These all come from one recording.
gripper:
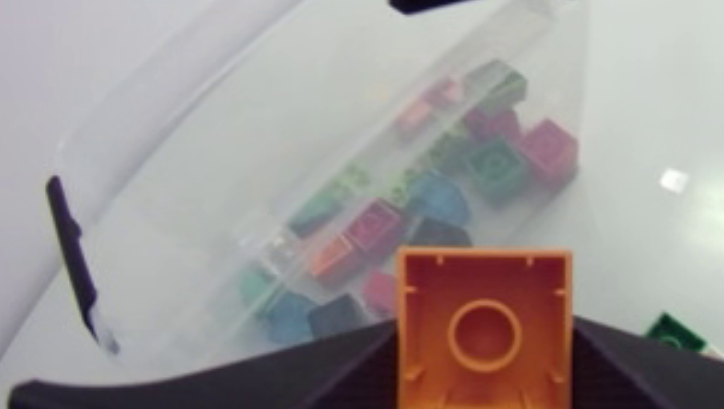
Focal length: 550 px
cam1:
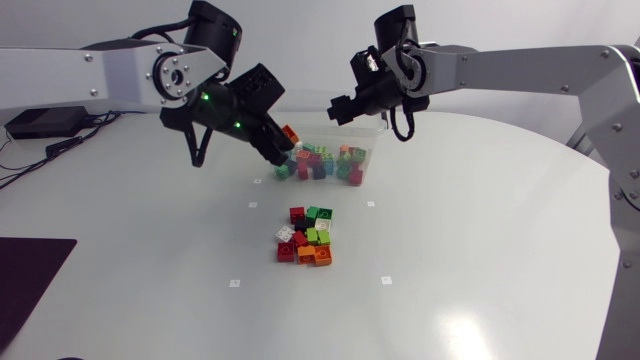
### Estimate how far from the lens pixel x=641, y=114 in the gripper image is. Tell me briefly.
Somewhere near 0.346 meters.

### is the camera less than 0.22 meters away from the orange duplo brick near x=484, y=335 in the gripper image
Yes.

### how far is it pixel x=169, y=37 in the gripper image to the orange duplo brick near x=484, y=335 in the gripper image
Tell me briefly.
Around 0.271 meters, point to point.

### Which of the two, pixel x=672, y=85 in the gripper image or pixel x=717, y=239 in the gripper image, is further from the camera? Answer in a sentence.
I think pixel x=672, y=85 in the gripper image.

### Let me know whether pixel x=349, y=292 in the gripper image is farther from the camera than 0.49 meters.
No.

